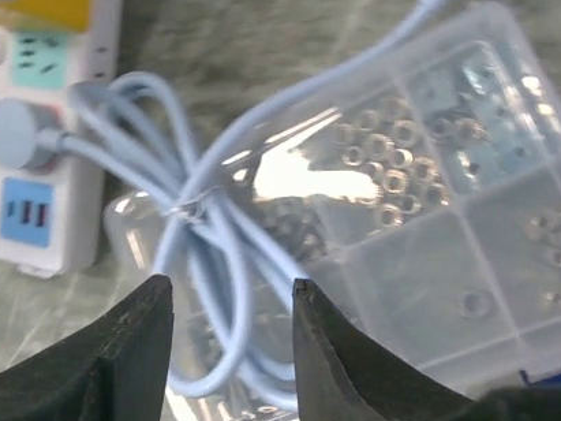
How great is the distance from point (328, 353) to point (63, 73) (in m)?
0.254

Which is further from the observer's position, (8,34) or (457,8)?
(8,34)

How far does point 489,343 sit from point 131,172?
175 millimetres

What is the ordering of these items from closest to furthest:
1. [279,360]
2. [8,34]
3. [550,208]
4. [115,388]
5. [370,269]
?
[115,388] → [279,360] → [550,208] → [370,269] → [8,34]

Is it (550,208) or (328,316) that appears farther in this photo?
(550,208)

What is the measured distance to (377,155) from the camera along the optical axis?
286 millimetres

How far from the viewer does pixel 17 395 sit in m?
0.072

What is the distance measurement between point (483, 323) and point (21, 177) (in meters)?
0.243

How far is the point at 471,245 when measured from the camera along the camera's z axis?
272mm

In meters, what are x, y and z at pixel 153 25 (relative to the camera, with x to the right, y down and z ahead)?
(-0.073, -0.106, 0.336)

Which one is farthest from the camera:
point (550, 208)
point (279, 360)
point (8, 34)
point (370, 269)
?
point (8, 34)

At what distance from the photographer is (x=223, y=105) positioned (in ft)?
1.044

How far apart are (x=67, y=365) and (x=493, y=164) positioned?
0.747ft

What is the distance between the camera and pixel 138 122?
0.262 meters

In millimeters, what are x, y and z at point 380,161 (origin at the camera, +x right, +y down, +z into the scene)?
(47, -23, 286)

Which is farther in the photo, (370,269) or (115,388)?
(370,269)

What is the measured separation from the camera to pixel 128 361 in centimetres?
9.6

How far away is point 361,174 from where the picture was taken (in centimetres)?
28.8

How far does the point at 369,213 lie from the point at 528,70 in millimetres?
94

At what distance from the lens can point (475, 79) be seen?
10.71 inches

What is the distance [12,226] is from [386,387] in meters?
0.282

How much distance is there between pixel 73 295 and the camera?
1.124ft

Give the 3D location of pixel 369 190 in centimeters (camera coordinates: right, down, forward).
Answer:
(4.2, -0.9, 28.7)
